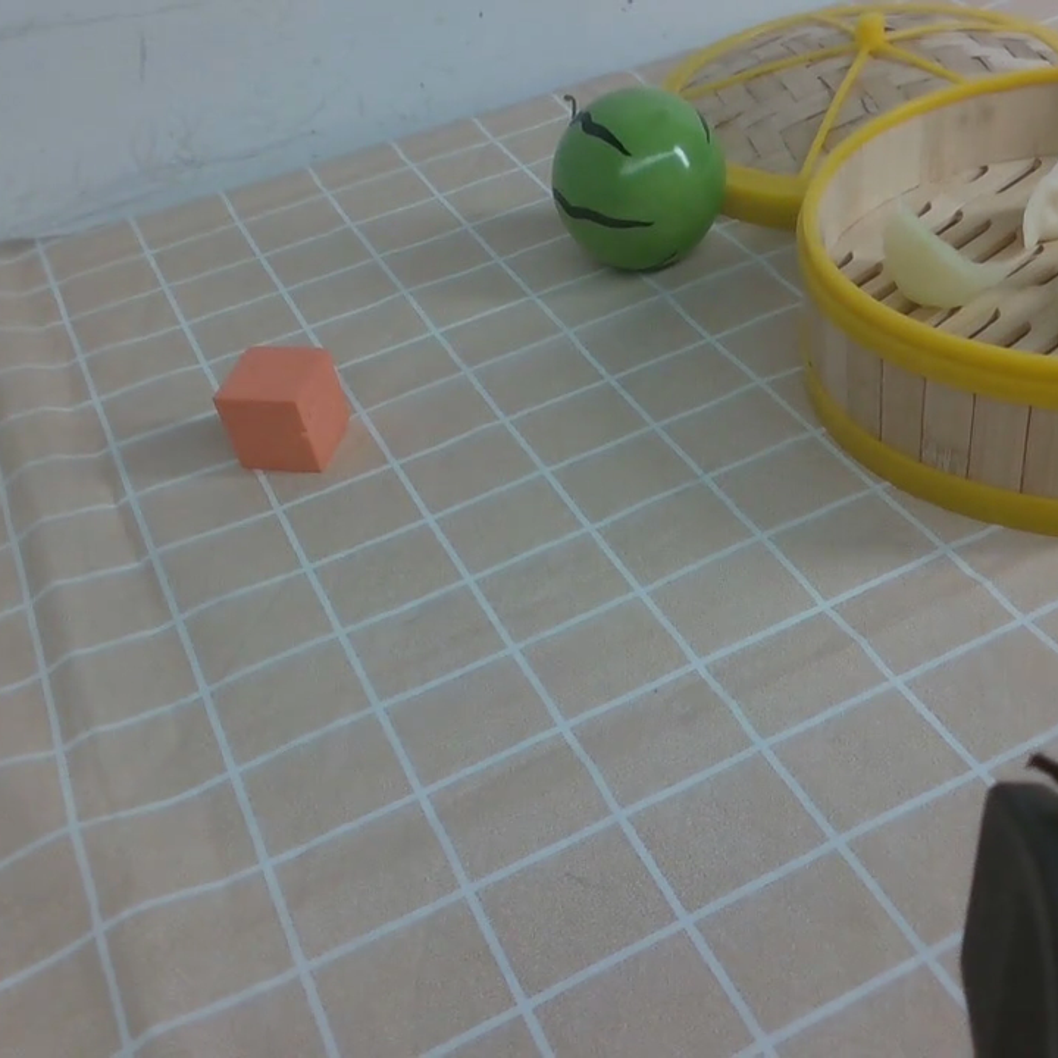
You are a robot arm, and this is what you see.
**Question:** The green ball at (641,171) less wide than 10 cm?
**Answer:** yes

